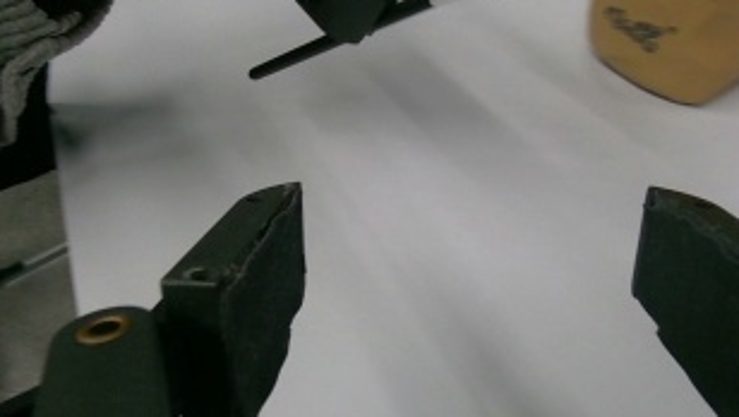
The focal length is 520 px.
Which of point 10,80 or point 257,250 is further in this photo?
point 10,80

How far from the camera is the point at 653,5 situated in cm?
20.2

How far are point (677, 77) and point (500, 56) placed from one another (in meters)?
0.096

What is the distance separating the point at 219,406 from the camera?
2.87 inches

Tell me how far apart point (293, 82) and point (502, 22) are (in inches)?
5.17

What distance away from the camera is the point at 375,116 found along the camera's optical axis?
278mm

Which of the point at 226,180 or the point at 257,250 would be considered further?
the point at 226,180

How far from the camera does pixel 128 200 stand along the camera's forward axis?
288mm

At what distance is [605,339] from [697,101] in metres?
0.124

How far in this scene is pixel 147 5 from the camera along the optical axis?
44.0 centimetres

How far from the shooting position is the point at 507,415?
16.6cm

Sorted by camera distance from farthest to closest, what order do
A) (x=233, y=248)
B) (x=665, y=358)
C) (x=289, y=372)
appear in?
1. (x=289, y=372)
2. (x=665, y=358)
3. (x=233, y=248)

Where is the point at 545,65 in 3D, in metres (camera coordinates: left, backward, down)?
(-0.094, -0.266, -0.076)

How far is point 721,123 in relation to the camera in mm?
213

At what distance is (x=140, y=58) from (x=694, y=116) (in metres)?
0.359

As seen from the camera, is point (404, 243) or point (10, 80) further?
point (10, 80)

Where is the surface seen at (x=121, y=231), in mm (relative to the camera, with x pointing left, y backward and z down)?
(123, -273, 11)

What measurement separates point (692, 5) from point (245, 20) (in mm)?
300

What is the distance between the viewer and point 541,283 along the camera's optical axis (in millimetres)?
191

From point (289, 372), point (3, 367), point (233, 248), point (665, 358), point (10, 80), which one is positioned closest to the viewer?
point (233, 248)

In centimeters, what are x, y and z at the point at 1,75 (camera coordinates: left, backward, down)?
(17.1, -25.5, -6.3)

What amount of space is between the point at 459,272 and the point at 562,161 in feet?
0.231

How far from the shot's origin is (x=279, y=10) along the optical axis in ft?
1.260
